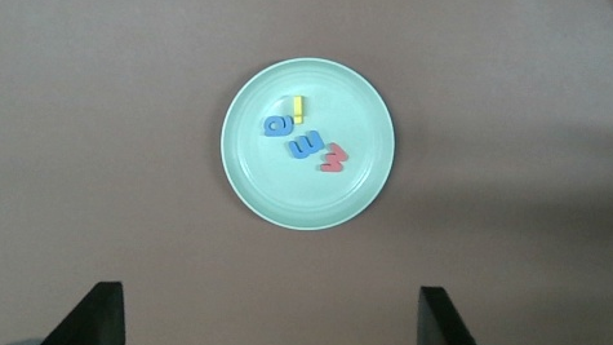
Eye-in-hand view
To be level with the round pale mint-green plate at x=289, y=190, the gripper must still advance 0.432 metres.
